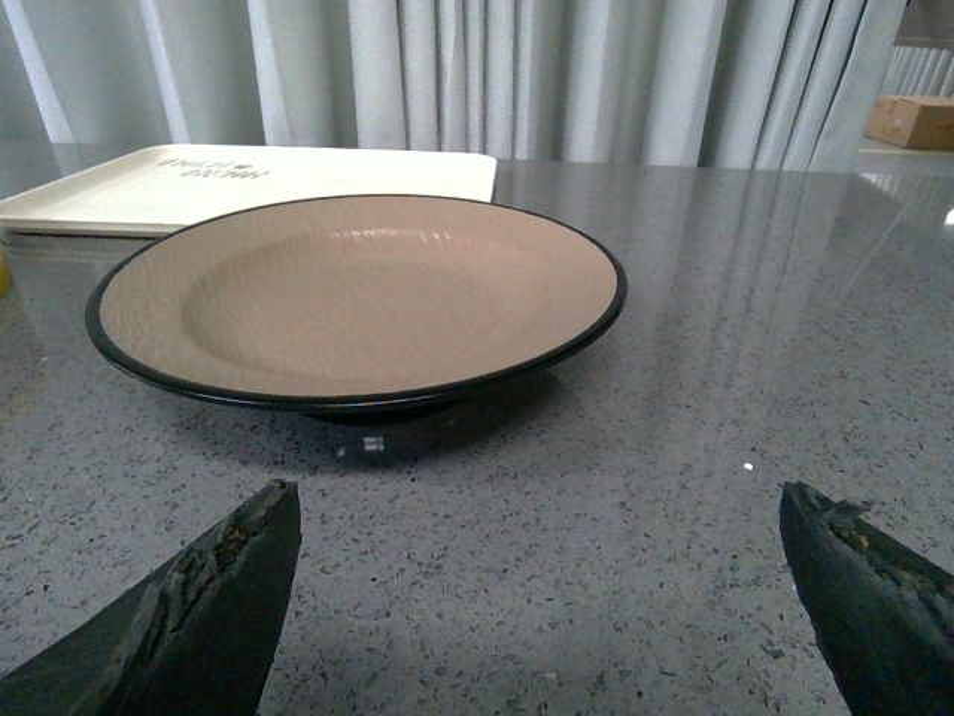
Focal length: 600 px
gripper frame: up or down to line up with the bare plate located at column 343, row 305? Down.
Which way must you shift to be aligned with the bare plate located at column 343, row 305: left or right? Left.
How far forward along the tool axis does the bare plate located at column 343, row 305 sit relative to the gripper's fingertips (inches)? 7.7 in.
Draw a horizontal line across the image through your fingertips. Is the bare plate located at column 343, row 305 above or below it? Above.
